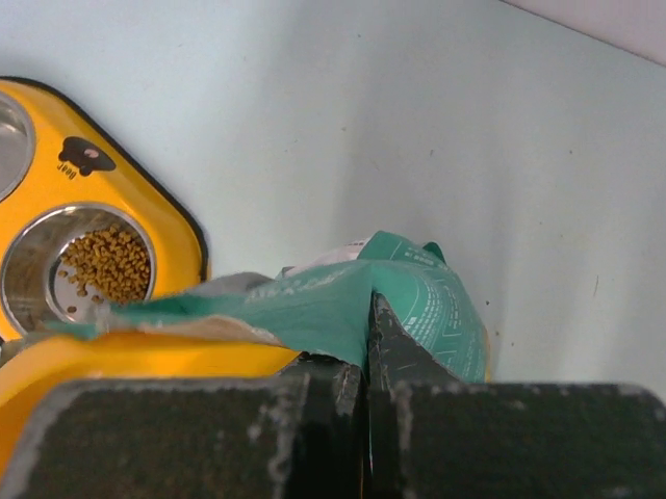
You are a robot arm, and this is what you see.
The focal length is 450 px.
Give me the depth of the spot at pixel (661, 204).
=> 50.6cm.
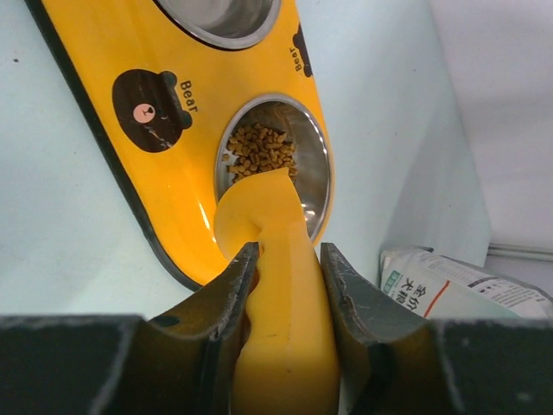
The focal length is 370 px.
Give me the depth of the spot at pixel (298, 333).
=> 8.9cm.
